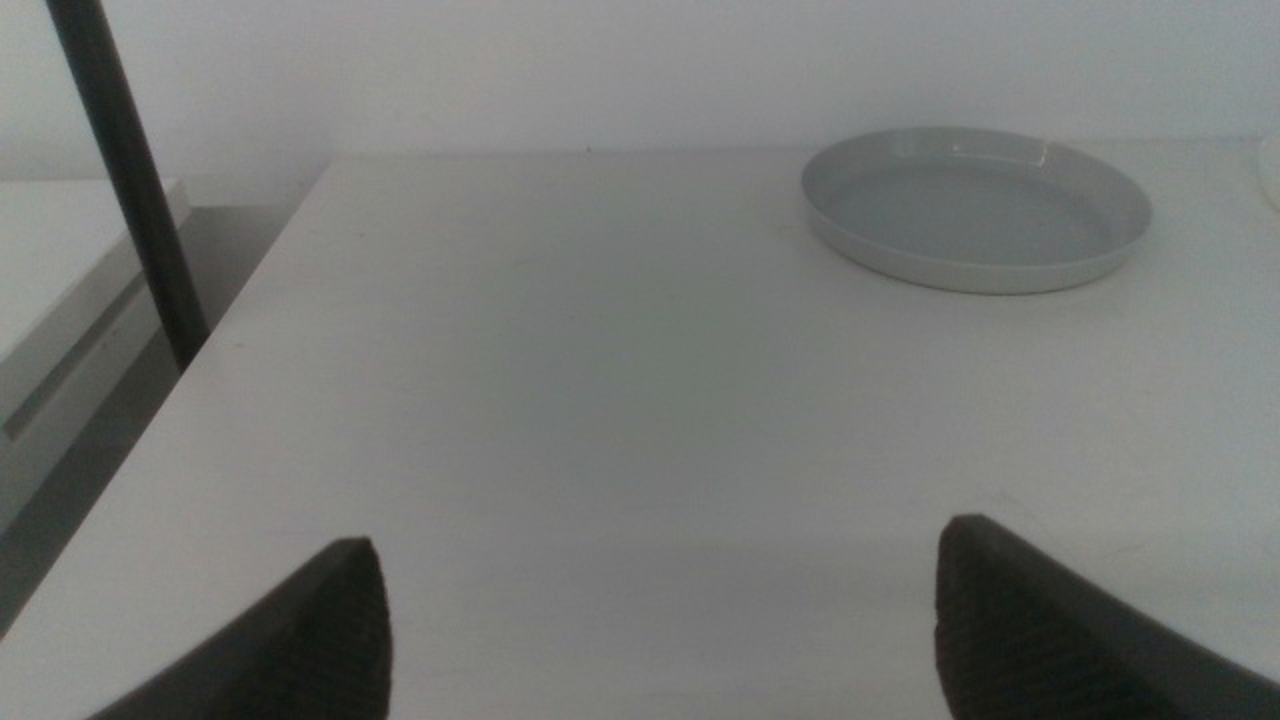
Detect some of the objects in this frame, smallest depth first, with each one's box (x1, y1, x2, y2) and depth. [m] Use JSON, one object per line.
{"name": "black pole", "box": [46, 0, 208, 370], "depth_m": 0.363}
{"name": "gray round plate", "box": [802, 128, 1152, 294], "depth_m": 0.541}

